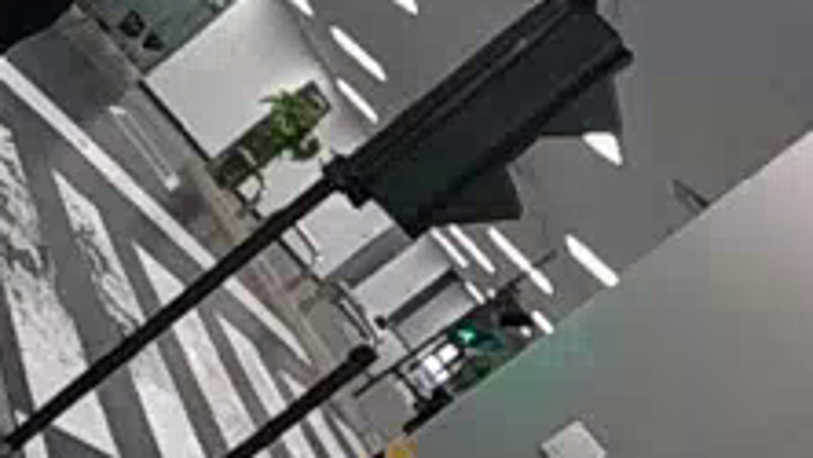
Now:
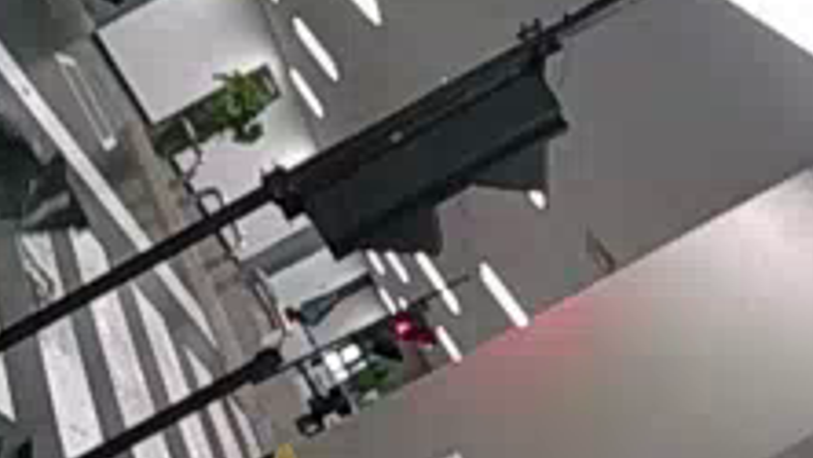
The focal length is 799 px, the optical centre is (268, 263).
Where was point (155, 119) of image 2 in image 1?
[213, 153]
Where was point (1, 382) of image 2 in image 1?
[100, 423]
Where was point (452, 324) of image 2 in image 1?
[546, 304]
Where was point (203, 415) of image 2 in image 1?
[304, 426]
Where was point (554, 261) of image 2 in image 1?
[641, 215]
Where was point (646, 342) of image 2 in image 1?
[761, 271]
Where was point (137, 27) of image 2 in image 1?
[180, 68]
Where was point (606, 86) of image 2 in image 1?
[664, 21]
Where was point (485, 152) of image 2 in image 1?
[546, 102]
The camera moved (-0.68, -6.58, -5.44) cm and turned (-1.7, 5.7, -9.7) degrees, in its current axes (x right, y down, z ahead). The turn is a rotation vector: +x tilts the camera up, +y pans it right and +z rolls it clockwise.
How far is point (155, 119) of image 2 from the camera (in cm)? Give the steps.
Match in image 1: (213, 153)
Lens distortion: small
With the camera's turn undone = (213, 153) rotated by (1.7, -5.7, 9.7) degrees = (154, 113)
Parallax in y = 113 − 119 = -6 px, too small to triangulate
Depth ≈ 866.1 cm
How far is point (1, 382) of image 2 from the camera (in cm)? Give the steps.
Match in image 1: (100, 423)
Lens distortion: small
With the camera's turn undone = (100, 423) rotated by (1.7, -5.7, 9.7) degrees = (-7, 365)
Parallax in y = 365 − 382 = -17 px
Pixels from centre = 365 − 263 = 102 px
Depth = (focal length × move down − pixels from centre × move ahead) / parallax = (799 × (-6.58) − 102 × (-5.44)) / (-17) = (-5257.42 − (-554.88)) / (-17) = -4702.54 / (-17) = 276.6 cm
